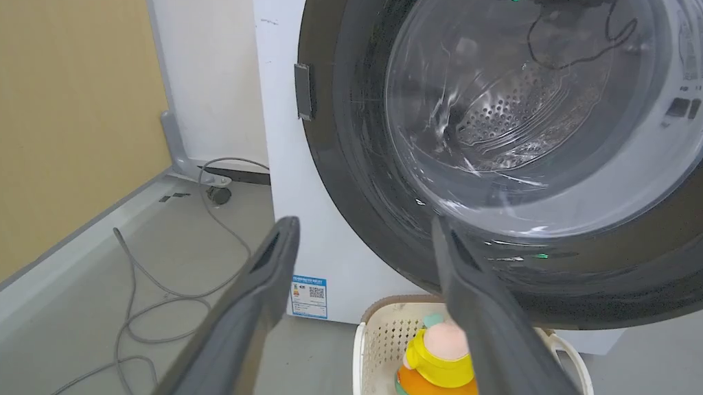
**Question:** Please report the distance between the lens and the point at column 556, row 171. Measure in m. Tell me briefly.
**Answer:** Looks like 0.443 metres.

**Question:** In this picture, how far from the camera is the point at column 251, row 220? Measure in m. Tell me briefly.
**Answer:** It's about 0.996 metres away.

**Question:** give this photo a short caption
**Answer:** gripper in front of a washing machine

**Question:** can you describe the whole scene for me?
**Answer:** two dark gripper fingers reach toward a white front-loading washing machine with a big round door. below it is a pale basket with some colourful things inside, including something yellow and pink. on the left there's a tan panel and a loose cable on a grey floor.

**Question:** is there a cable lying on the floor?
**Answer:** yes, a grey one

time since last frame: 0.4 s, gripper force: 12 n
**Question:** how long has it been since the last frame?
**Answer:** it's been 0.4 s since the last frame.

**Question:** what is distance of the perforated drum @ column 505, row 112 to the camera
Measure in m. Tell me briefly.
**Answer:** The perforated drum @ column 505, row 112 sits about 0.434 metres away.

